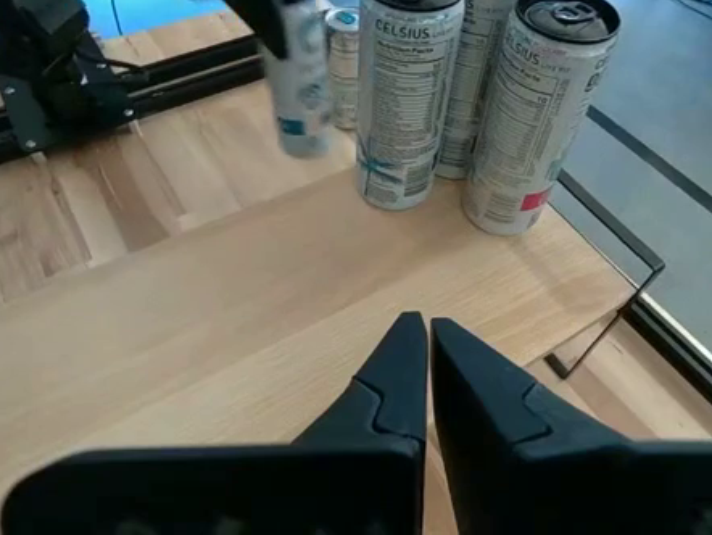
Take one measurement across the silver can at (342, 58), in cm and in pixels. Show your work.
Actual size ~ 13.9 cm
Edge pixels: (342, 8), (342, 128)
Size in the image = 128 - 8 = 120 px
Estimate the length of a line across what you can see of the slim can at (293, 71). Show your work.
Actual size ~ 5.6 cm
Edge pixels: (266, 74), (326, 68)
Size in the image = sqrt((326 - 266)**2 + (74 - 68)**2) = 60 px
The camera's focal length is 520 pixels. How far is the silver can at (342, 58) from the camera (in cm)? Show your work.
Distance = focal length * actual size / size in the image = 520 * 13.9 / 120 = 60.2 cm
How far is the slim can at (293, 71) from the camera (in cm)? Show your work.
Distance = focal length * actual size / size in the image = 520 * 5.6 / 60 = 48.5 cm
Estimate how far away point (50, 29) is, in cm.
50.5
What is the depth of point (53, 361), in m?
0.299
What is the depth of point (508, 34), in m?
0.273
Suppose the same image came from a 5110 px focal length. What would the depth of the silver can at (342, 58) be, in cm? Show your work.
Distance = focal length * actual size / size in the image = 5110 * 13.9 / 120 = 591.9 cm
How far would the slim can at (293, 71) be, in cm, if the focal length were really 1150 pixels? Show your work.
Distance = focal length * actual size / size in the image = 1150 * 5.6 / 60 = 107.3 cm
